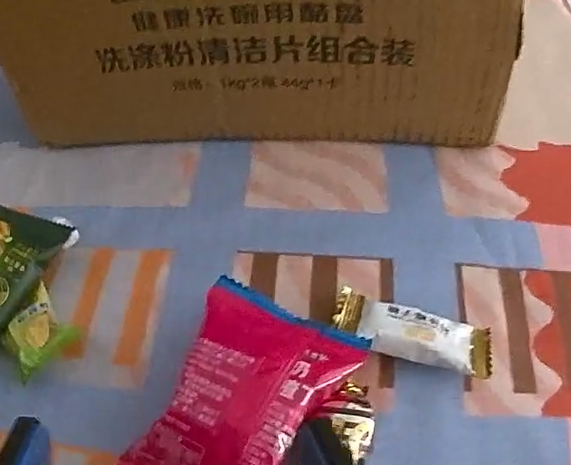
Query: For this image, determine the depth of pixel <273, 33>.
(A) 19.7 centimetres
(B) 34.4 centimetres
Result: A
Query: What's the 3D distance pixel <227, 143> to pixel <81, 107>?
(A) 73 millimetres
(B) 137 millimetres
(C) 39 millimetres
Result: A
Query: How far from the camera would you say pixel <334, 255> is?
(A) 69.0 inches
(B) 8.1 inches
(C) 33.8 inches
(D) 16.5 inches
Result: B
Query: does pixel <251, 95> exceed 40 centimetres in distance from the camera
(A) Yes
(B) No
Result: B
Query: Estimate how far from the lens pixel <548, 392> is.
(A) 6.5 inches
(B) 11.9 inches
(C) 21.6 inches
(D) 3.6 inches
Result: A
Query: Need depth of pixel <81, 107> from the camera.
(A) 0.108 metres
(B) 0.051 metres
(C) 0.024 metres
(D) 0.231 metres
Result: D
